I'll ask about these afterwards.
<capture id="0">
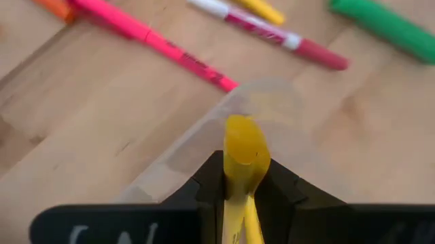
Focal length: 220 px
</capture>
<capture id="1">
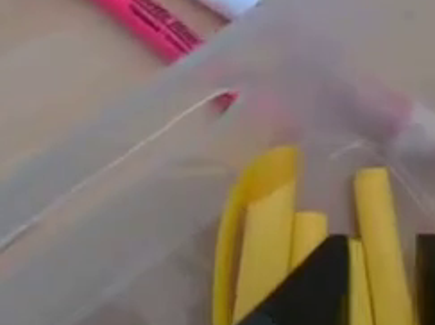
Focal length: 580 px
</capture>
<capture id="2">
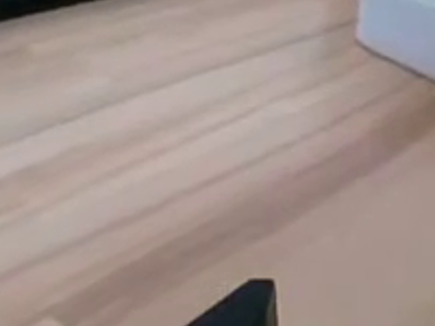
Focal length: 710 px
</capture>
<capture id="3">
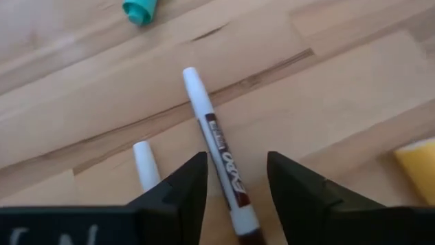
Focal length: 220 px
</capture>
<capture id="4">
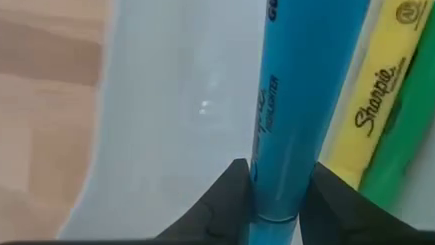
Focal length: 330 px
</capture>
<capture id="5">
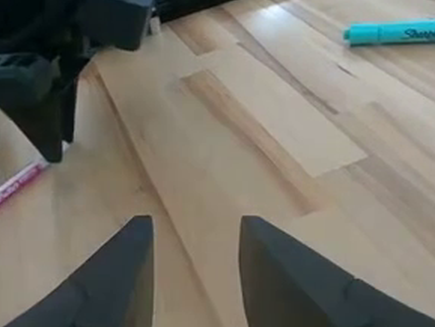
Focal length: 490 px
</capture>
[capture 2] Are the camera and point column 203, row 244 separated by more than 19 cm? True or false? True
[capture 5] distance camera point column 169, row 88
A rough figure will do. 43 cm
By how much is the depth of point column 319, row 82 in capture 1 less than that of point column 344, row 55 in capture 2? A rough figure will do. 39 cm
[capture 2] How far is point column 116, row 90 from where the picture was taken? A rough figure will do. 47 cm
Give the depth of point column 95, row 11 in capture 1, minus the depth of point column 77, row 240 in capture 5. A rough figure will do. -14 cm
